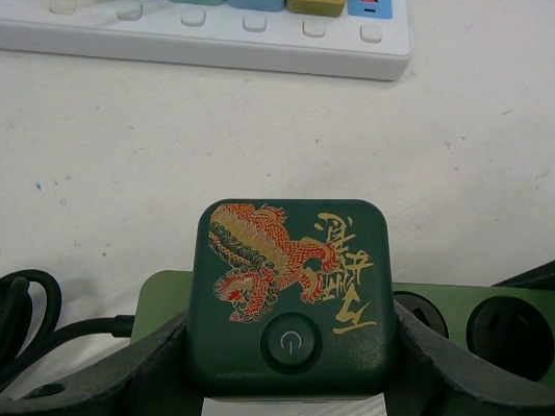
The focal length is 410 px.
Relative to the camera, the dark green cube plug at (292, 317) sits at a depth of 10.5 centimetres.
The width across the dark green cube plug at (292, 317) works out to 5.5 centimetres.
